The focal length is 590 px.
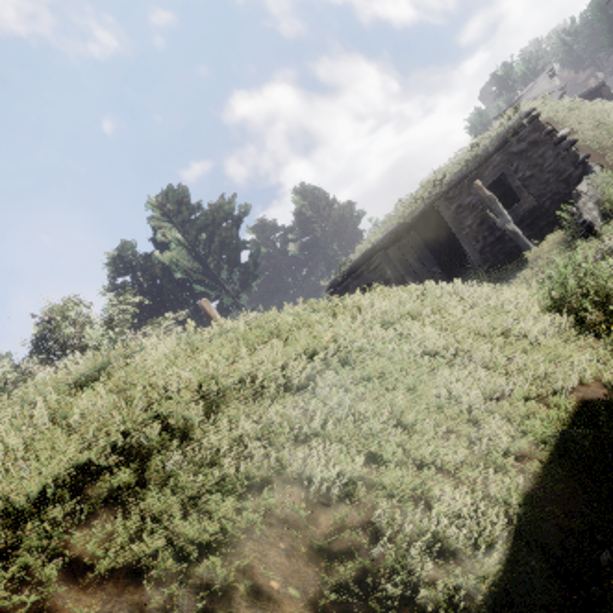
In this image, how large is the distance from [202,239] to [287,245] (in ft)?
66.7

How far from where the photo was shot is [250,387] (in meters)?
4.92

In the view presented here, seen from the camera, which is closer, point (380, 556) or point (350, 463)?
point (380, 556)

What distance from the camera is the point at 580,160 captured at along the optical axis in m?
12.9

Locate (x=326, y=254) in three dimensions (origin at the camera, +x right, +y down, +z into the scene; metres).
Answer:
(2.18, -5.01, 56.76)

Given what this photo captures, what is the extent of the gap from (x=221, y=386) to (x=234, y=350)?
2.22 ft

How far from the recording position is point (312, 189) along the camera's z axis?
57.0 m

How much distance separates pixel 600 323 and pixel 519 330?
3.32 feet

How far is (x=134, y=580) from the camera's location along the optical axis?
3604 mm

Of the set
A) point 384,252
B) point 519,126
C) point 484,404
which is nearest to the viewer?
point 484,404

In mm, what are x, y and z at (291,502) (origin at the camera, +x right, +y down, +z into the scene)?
(-76, 1282, 3965)

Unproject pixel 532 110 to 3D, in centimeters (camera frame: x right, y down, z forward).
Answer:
(547, -475, 1360)

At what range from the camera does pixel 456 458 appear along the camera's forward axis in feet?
14.7

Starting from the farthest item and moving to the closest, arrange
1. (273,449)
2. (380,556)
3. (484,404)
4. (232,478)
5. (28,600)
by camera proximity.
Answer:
(484,404)
(273,449)
(232,478)
(380,556)
(28,600)

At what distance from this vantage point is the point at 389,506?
4.09 metres

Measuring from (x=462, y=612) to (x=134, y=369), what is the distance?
3.14 m

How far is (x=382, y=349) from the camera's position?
579 cm

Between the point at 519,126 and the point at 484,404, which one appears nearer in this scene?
the point at 484,404

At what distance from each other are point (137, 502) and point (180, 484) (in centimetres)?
27

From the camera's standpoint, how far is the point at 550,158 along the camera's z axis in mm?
13547

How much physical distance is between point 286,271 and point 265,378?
51.8 m

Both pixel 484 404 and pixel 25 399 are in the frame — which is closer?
pixel 25 399

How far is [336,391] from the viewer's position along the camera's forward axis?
494 cm
